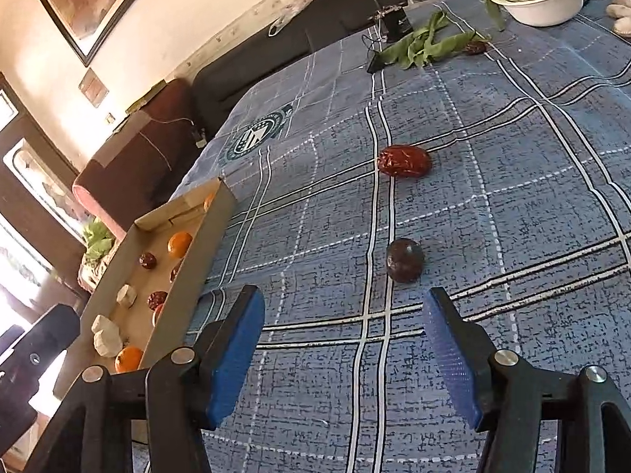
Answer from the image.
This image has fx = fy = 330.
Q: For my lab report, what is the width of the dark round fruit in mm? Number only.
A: 23
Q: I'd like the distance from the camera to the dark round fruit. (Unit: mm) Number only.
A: 184
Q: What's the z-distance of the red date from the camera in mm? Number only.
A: 246
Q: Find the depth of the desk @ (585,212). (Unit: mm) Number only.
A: 151
